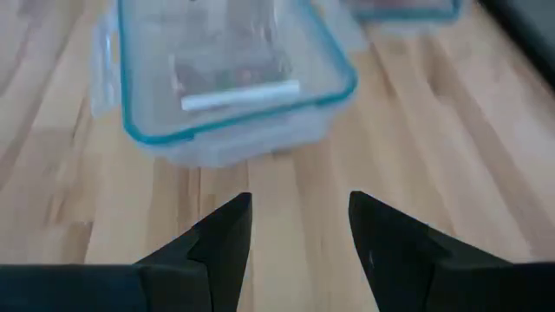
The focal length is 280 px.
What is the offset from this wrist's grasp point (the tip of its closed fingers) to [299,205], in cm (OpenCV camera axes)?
(1.1, 2.5, 13.7)

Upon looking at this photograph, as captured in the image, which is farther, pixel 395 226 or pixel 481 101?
pixel 481 101

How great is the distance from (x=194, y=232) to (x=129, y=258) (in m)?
0.188

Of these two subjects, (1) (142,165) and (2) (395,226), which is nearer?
(2) (395,226)

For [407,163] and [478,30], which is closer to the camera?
[407,163]

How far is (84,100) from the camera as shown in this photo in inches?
12.10

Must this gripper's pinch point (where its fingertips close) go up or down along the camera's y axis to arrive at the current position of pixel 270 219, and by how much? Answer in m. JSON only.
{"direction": "down", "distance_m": 0.036}

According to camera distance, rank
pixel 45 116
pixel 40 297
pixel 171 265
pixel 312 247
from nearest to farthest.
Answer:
pixel 40 297 → pixel 171 265 → pixel 312 247 → pixel 45 116

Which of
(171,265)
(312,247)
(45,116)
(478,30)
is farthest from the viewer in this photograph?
(478,30)

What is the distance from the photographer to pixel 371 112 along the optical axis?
30.4 cm

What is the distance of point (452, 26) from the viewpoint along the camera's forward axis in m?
0.388

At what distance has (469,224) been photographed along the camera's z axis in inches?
9.41

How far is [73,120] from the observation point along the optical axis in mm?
292

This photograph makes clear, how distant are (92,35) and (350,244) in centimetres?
40.5

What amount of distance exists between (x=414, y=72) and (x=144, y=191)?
0.329 m

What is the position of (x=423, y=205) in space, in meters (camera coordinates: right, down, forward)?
(0.132, 0.044, 0.248)

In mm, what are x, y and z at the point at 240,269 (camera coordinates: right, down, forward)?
(-11, 35, 86)

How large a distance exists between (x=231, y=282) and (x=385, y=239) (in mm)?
44

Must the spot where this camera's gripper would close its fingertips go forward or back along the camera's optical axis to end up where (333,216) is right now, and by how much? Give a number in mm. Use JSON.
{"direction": "forward", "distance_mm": 132}

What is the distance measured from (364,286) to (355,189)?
0.081 metres

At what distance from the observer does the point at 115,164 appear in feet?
0.872

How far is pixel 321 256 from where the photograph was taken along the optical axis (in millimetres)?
223

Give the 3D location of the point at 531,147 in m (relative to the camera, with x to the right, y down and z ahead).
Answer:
(0.261, -0.009, 0.282)

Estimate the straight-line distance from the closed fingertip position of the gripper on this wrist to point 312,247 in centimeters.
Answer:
13.2

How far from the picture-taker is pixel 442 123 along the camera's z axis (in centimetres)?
29.7

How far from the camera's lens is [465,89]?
1.064 feet

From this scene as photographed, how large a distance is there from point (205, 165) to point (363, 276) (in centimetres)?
16.7
